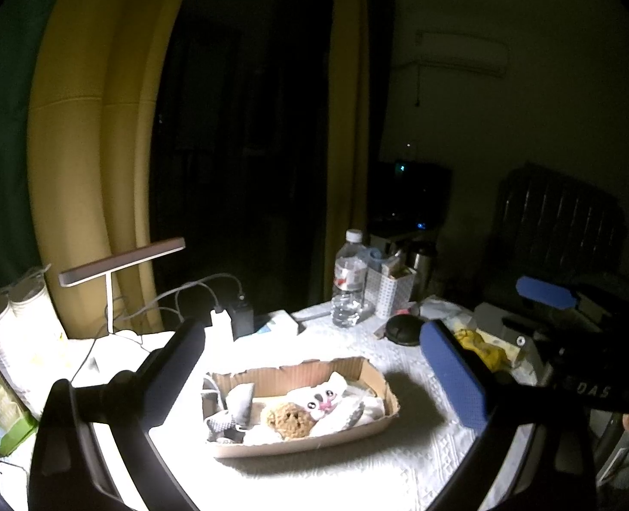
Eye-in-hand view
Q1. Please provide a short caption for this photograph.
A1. A box of soft toys sits on a lamplit table in a dark room.

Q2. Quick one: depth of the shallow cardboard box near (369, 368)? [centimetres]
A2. 40 centimeters

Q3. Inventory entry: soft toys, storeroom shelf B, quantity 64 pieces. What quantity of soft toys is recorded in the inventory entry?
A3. 64 pieces

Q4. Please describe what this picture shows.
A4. In a dark room, a lamp illuminates a cloth-covered table holding a cardboard box of soft toys, a bottle and assorted items, with dark gripper parts in the foreground.

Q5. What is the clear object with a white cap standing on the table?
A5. A plastic bottle

